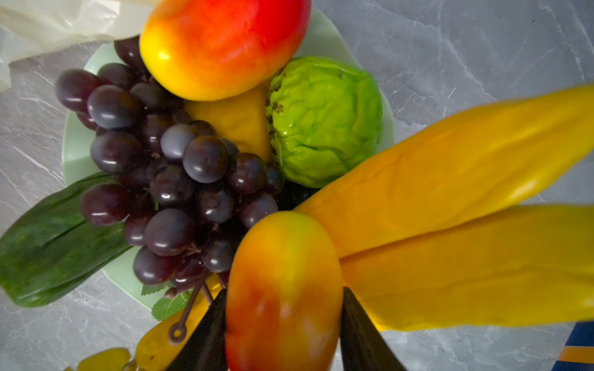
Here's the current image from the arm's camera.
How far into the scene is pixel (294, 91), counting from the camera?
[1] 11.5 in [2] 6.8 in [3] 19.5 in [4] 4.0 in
[4] 4.0 in
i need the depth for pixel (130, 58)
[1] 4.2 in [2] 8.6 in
[1] 4.2 in
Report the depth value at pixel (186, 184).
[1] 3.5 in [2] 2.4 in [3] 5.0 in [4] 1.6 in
[1] 3.5 in
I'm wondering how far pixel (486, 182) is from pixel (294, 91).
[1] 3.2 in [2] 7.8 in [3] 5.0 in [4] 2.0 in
[1] 3.2 in
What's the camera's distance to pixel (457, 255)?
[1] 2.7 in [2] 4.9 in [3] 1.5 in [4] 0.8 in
[1] 2.7 in
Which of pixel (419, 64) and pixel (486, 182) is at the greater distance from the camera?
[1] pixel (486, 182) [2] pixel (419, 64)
[2] pixel (419, 64)
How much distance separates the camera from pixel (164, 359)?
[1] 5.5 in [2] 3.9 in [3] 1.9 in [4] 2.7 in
[2] 3.9 in
